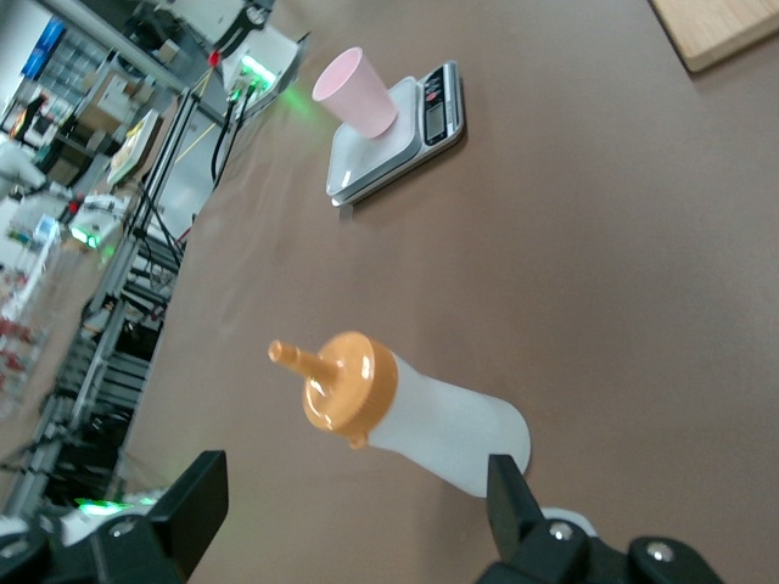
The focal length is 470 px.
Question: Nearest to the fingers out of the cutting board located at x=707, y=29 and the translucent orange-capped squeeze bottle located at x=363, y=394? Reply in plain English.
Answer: The nearer one: the translucent orange-capped squeeze bottle.

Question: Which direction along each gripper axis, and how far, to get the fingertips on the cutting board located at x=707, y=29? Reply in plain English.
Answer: Move 10.3 inches right, 9.5 inches up and 9.1 inches forward.

